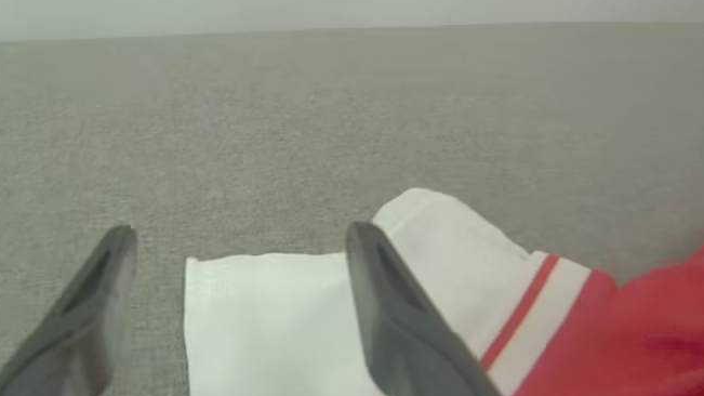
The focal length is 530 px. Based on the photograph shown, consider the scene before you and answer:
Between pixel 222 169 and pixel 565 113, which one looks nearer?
pixel 222 169

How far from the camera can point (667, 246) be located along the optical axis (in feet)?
0.858

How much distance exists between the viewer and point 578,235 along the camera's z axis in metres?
0.253

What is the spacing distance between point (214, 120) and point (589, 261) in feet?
0.600

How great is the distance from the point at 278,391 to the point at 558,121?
0.239 meters

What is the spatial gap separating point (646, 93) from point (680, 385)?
0.881 ft

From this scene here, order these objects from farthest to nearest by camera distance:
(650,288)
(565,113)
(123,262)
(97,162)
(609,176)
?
(565,113) → (609,176) → (97,162) → (650,288) → (123,262)

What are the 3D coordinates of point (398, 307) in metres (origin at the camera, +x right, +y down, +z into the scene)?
(0.007, 0.018, 0.089)

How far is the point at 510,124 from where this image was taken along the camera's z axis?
31.4 centimetres

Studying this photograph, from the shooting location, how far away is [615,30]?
47.0 centimetres

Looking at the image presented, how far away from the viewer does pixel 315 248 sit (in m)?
0.213

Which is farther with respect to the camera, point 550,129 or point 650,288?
point 550,129

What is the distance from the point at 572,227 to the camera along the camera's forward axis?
0.839 ft

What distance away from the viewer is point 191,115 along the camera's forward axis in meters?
0.269

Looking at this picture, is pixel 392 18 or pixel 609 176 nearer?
pixel 609 176

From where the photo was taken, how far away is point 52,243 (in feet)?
0.613

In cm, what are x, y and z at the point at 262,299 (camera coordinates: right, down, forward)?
(-3.2, 3.6, 18.3)

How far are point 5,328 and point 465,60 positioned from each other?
31.9 centimetres

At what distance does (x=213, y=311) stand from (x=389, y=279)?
0.102 meters

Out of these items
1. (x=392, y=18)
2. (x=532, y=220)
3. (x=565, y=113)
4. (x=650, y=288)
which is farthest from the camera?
(x=392, y=18)

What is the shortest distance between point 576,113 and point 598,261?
0.125 meters

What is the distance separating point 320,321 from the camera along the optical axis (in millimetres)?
180

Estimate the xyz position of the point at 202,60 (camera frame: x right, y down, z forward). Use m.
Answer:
(-0.093, -0.087, 0.321)
